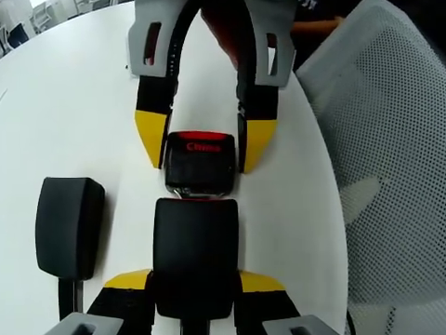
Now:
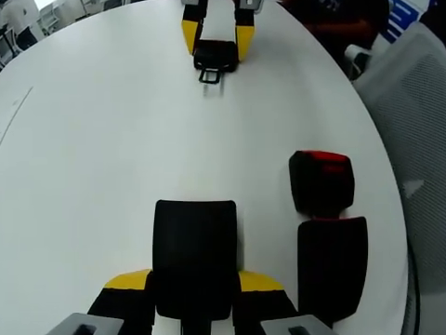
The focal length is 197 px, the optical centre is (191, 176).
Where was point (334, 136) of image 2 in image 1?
hidden
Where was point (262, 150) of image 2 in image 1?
hidden
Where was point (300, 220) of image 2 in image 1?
hidden
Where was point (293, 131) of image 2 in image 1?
[196, 115]
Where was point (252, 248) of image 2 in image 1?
[125, 225]
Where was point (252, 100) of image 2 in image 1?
hidden
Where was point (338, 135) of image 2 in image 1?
hidden
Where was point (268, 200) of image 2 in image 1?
[149, 181]
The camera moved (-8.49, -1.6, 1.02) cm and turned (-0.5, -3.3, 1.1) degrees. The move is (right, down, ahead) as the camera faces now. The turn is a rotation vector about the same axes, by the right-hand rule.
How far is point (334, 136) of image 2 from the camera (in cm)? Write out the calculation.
Match in image 1: hidden, so can't triangulate
Depth ≈ 16.6 cm
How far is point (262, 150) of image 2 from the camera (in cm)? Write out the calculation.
Match in image 1: hidden, so can't triangulate
Depth ≈ 16.4 cm
